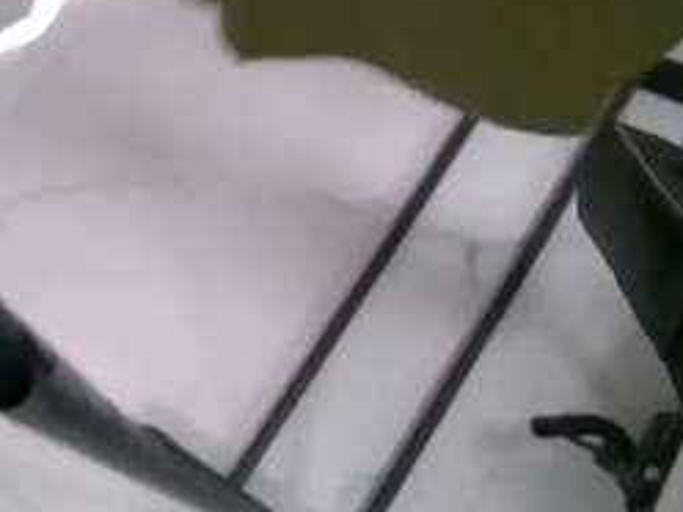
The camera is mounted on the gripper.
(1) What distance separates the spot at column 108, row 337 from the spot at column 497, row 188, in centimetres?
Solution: Around 51.8 cm
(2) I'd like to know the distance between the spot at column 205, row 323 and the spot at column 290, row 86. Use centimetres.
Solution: Around 35.2 cm
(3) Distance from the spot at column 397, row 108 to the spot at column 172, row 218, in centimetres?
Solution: Around 33.1 cm
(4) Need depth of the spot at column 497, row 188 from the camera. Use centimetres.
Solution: Around 116.1 cm
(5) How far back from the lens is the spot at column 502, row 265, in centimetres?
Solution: Around 112.3 cm
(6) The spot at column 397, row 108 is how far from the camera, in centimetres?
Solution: Around 120.5 cm
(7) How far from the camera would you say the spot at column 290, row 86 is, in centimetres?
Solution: Around 123.4 cm
